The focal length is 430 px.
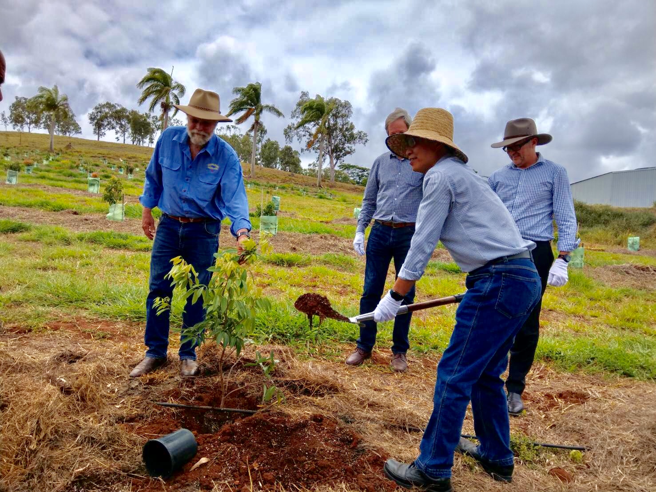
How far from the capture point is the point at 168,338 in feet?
11.1

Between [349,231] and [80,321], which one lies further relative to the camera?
[349,231]

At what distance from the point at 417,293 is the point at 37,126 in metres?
74.7

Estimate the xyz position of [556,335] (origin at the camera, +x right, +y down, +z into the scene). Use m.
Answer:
(2.80, 1.09, 5.33)

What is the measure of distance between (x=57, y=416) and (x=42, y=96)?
132 feet

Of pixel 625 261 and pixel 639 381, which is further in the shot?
pixel 625 261

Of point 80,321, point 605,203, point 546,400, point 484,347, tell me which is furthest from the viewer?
point 605,203

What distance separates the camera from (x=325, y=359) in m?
4.00

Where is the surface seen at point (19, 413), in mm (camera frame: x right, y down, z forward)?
(-1525, 828, 2148)

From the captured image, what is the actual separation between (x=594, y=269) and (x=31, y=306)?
11.3 metres

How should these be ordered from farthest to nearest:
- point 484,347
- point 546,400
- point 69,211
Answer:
point 69,211 → point 546,400 → point 484,347

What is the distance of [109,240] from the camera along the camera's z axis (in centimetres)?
812

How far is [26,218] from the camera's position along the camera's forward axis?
9789 mm

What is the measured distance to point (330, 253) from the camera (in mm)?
8938

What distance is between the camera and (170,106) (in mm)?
29109

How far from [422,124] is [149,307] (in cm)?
232

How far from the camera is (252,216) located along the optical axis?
1270 centimetres

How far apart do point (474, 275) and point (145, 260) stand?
5.98 meters

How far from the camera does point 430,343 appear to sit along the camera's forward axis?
4.60m

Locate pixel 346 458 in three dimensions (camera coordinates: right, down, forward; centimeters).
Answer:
(10, 114, 234)

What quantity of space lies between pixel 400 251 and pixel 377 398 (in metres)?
1.22

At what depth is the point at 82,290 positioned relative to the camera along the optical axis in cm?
498

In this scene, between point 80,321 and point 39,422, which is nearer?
point 39,422
